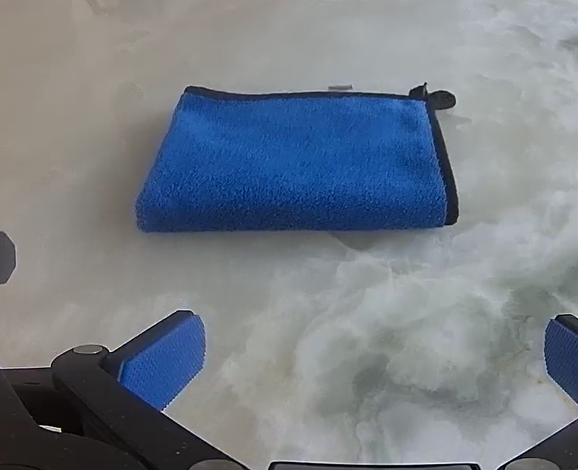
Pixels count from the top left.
| range to the spot at pixel (67,420) | 0.085 m. |
| the spot at pixel (329,459) depth | 0.226 m. |
| front-most of the spot at pixel (102,379), the spot at pixel (546,237) | The spot at pixel (102,379). |
